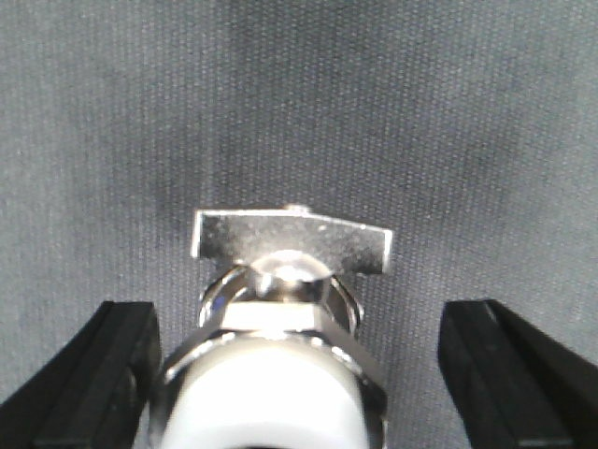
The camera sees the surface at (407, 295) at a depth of sixteen centimetres.
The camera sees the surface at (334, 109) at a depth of fifteen centimetres.
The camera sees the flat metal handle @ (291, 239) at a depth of eleven centimetres.
